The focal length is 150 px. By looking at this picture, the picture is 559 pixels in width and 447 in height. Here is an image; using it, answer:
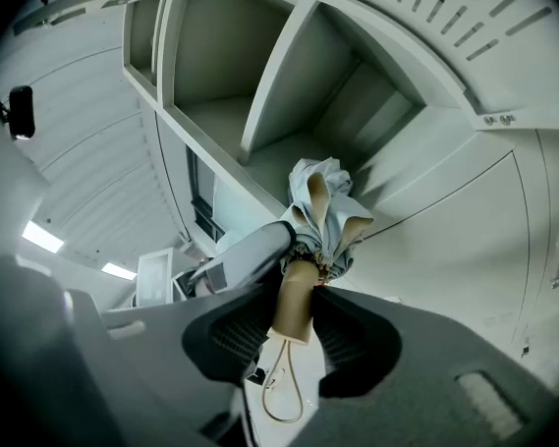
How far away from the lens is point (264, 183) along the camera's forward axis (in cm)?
26.1

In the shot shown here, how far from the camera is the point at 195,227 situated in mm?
3572

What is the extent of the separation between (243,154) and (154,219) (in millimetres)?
3455

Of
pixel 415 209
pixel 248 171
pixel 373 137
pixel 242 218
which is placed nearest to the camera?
pixel 415 209

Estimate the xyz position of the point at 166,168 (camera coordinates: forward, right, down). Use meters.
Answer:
(1.796, -1.641, -0.759)

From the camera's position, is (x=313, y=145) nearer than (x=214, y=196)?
Yes

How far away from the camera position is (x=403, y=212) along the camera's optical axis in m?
0.117

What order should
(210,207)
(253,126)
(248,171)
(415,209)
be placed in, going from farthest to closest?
1. (210,207)
2. (248,171)
3. (253,126)
4. (415,209)

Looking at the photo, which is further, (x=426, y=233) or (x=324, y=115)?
(x=324, y=115)

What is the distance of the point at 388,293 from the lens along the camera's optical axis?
0.659 feet

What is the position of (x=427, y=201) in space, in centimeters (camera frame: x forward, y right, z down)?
(9.5, 13.2, -1.7)

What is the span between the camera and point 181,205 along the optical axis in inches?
109.82

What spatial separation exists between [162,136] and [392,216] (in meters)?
2.196

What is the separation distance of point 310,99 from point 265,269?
1.247 feet

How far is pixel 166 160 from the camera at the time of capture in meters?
1.700

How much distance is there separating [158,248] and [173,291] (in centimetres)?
456.0

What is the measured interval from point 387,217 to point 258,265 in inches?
5.26

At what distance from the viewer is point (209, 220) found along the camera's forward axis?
2.940 metres

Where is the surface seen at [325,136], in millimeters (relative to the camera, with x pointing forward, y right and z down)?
(466, 163, -315)

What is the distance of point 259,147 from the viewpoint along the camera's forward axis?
301mm

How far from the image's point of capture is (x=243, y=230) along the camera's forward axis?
7.726 feet

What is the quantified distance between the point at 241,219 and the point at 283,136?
187.0 centimetres

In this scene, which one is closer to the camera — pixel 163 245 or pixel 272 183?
pixel 272 183
